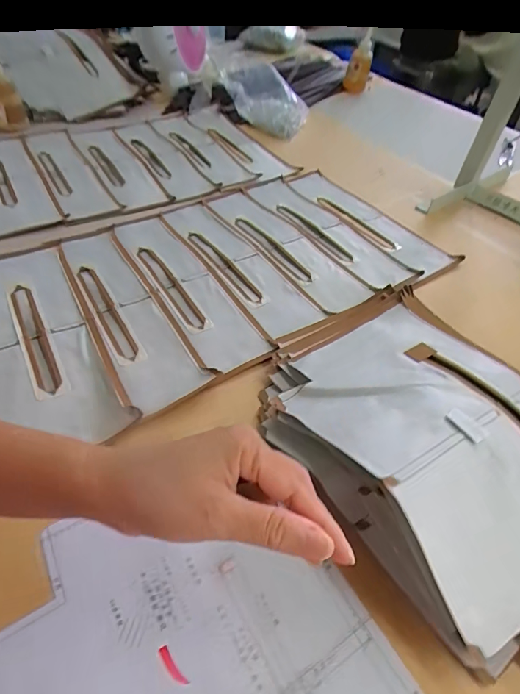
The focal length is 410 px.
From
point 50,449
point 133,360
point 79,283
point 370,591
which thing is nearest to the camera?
point 50,449

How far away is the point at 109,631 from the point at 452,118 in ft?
4.61

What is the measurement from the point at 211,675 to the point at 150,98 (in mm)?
1014

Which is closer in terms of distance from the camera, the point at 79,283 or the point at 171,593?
the point at 171,593

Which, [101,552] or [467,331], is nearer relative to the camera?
[101,552]

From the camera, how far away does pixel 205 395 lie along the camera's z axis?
43.3 cm

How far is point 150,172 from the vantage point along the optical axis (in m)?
0.75

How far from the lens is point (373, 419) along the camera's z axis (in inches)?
14.33

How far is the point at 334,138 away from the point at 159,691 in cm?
104.9

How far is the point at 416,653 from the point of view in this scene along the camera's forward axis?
30.2 cm

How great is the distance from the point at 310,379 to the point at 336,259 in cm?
25.8

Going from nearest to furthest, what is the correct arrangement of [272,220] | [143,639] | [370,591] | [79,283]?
[143,639] < [370,591] < [79,283] < [272,220]

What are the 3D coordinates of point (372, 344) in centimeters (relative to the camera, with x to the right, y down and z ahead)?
(12.5, -0.3, 45.7)

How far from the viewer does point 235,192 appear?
73.3cm

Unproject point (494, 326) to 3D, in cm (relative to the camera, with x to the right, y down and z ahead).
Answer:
(31.6, -2.8, 55.4)

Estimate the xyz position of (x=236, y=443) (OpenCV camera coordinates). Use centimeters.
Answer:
(-1.4, 5.5, 23.3)

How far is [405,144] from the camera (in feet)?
3.91

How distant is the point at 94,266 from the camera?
1.811 ft

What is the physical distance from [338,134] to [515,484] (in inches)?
35.83

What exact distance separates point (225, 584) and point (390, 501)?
14.3 centimetres

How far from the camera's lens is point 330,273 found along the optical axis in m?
0.59

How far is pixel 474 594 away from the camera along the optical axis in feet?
0.97

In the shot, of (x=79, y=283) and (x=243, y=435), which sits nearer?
(x=243, y=435)
